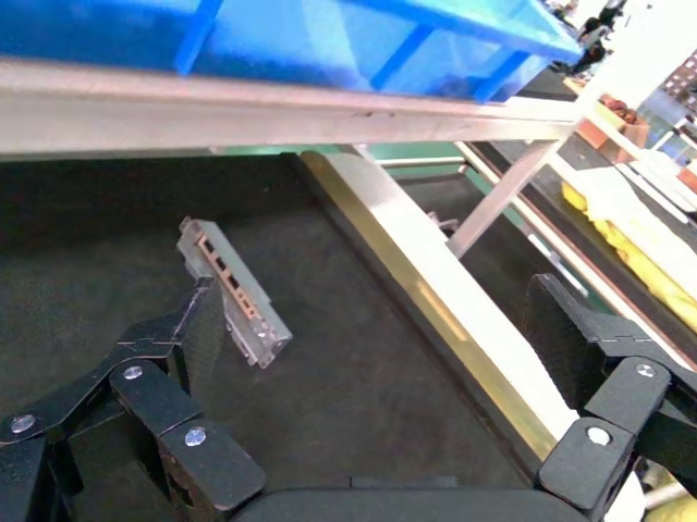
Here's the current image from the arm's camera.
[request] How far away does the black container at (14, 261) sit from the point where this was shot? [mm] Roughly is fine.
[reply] 312
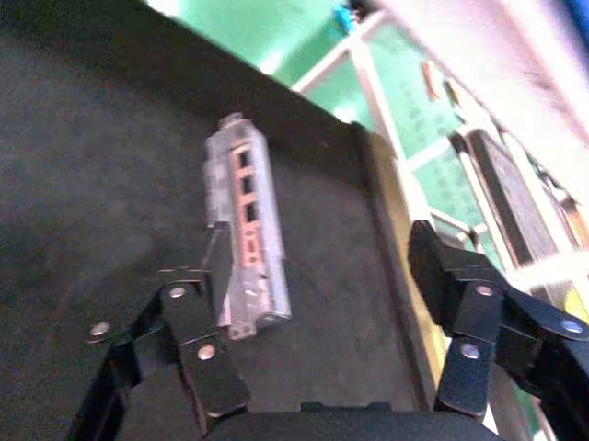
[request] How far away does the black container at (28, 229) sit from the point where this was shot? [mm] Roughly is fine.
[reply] 166
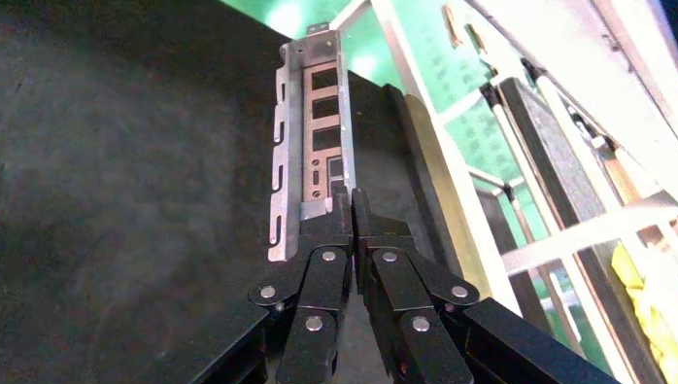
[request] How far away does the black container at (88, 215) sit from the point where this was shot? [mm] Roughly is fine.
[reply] 164
